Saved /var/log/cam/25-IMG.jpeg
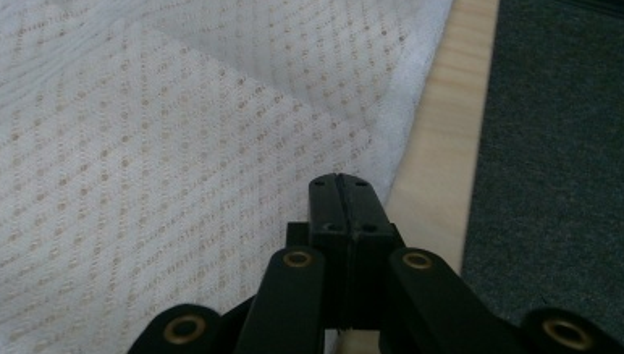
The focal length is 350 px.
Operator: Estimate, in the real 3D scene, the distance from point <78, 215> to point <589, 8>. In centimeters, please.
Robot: 142.8 centimetres
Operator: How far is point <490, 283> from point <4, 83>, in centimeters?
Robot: 90.6 centimetres
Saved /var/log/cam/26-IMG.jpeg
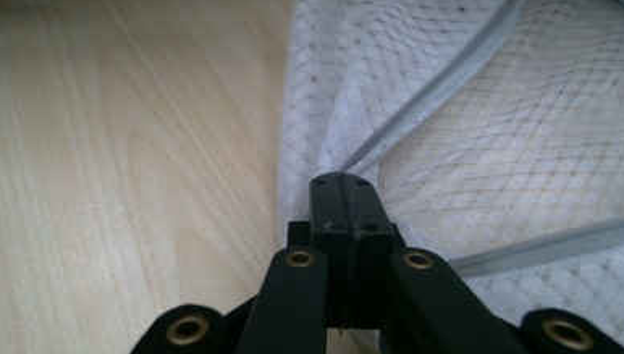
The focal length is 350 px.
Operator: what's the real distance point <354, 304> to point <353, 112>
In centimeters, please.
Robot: 6.8 centimetres
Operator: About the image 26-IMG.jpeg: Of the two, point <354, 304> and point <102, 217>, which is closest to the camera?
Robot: point <354, 304>
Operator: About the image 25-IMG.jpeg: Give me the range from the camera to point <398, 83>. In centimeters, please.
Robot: 17.3 centimetres
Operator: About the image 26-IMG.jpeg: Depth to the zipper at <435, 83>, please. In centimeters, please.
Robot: 13.1 centimetres
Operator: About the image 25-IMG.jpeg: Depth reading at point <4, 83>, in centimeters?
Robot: 15.7 centimetres
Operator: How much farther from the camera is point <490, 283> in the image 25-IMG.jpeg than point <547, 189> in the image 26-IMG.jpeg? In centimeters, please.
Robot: 69.2 centimetres
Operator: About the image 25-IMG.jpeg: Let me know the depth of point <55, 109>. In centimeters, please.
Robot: 15.2 centimetres
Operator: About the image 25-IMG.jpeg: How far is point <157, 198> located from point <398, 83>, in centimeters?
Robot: 12.3 centimetres
